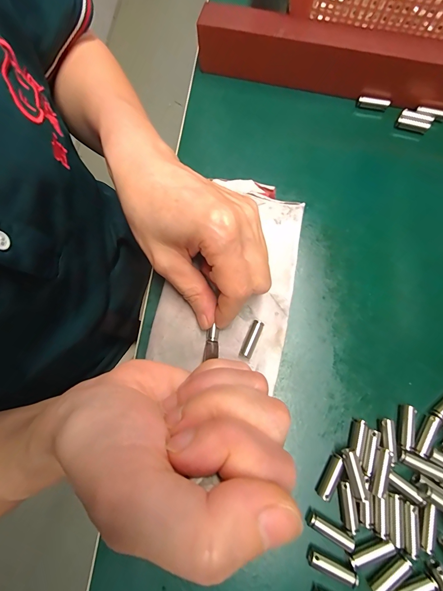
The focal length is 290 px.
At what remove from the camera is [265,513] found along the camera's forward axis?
0.244ft

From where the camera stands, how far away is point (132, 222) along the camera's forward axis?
0.550ft

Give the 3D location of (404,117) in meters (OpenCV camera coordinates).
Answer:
(0.148, -0.144, 0.235)

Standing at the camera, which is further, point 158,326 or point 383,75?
point 383,75

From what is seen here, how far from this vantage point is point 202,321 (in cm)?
18.5

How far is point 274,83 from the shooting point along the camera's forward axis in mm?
258

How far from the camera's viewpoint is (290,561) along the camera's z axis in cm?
15.9

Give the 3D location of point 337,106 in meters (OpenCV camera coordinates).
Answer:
(0.102, -0.166, 0.254)

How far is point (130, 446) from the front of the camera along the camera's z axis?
3.45 inches

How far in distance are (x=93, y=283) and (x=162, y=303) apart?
0.365 ft

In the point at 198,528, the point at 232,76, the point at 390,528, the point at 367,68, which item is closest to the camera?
the point at 198,528

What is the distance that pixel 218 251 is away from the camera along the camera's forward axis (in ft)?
0.48

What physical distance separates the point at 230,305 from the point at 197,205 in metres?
0.06

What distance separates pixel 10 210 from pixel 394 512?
26.9 centimetres

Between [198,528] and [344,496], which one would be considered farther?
[344,496]

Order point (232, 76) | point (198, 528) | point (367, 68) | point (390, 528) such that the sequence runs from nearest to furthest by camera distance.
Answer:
1. point (198, 528)
2. point (390, 528)
3. point (367, 68)
4. point (232, 76)

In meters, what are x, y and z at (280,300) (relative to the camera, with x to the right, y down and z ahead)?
(0.040, 0.003, 0.197)

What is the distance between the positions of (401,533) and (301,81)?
328 millimetres

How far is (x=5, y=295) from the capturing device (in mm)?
174

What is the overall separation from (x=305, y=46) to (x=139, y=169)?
6.83 inches

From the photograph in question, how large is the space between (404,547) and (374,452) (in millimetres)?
46

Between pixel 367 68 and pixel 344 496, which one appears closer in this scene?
pixel 344 496

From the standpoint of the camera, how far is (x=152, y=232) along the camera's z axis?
162 millimetres
